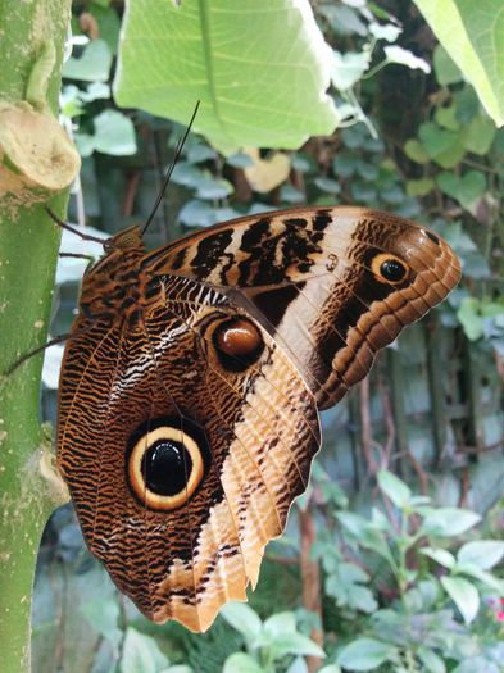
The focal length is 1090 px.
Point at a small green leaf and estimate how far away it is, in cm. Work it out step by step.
Pixel: (364, 654)
Edge pixels: (337, 659), (394, 649)
Apparent size = √((394 - 337)² + (659 - 649)²) = 58 px
Physical size ≈ 3.5 cm
Depth = focal length × physical size / apparent size = 1090 × 3.5 / 58 = 65.8 cm
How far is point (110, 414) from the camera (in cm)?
29.2
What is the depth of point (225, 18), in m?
0.302
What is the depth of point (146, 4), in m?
0.303
